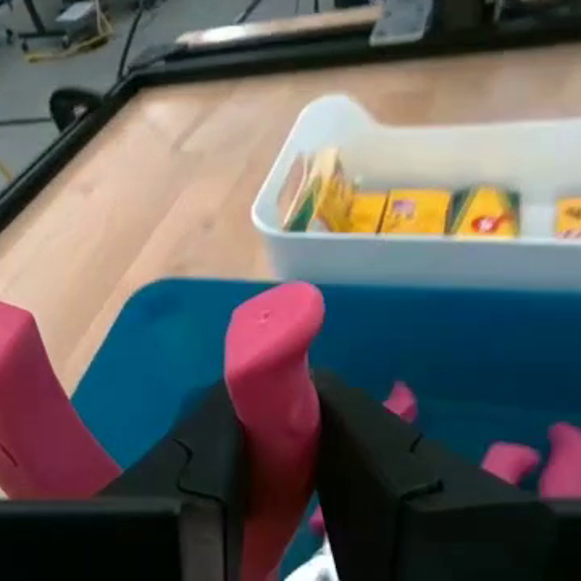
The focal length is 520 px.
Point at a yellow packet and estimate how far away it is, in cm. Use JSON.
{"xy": [418, 207], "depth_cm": 31.0}
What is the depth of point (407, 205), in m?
0.313
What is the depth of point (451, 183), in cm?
31.8
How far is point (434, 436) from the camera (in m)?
0.227
